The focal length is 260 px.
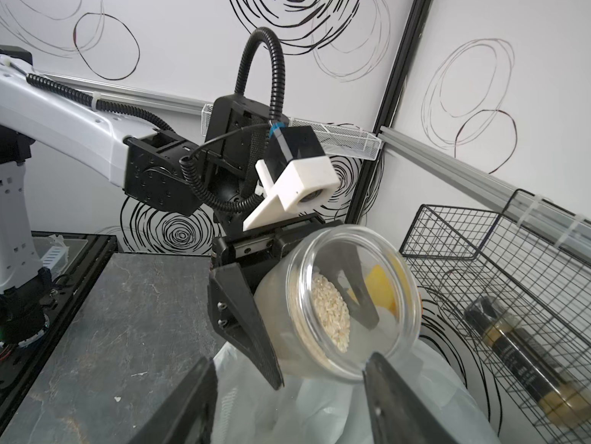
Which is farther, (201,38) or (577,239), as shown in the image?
(201,38)

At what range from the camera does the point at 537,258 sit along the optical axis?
356mm

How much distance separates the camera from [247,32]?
57.9 centimetres

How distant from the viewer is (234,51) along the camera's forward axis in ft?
1.94

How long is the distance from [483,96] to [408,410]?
0.58 metres

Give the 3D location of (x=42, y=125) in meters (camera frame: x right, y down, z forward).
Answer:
(-0.254, -0.091, 0.251)

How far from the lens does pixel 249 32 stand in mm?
579

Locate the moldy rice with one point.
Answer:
(331, 317)

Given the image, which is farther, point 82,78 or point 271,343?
point 82,78

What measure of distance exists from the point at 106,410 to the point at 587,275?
705mm

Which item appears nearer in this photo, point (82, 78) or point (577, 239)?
point (577, 239)

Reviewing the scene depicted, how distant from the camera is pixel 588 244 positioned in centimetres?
30.8

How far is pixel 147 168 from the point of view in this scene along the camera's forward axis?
24.5 cm

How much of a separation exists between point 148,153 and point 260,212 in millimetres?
134

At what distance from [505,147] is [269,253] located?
0.46 m

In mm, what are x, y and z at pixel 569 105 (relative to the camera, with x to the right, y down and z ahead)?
(380, -150, 360)

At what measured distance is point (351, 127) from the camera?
2.409 ft

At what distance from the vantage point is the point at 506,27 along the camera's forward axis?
0.44 m
